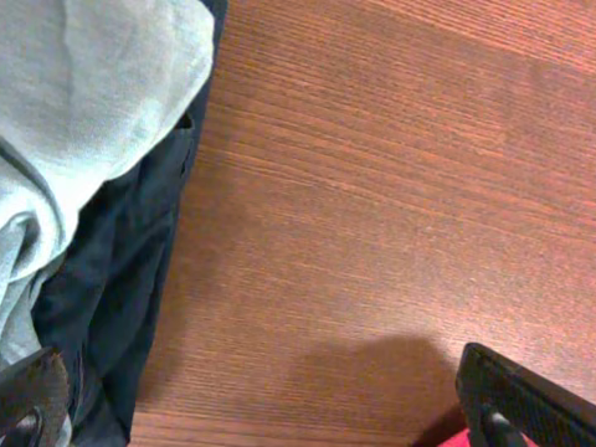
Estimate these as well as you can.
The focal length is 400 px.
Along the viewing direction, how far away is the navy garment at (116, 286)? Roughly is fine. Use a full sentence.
The distance from the camera to the navy garment at (116, 286) is 17 cm.
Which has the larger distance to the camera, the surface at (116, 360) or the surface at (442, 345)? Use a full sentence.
Ranking the surface at (116, 360) and the surface at (442, 345) by depth, the farther comes out as the surface at (442, 345).
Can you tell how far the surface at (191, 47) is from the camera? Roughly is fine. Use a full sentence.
The picture puts the surface at (191, 47) at a depth of 15 cm.
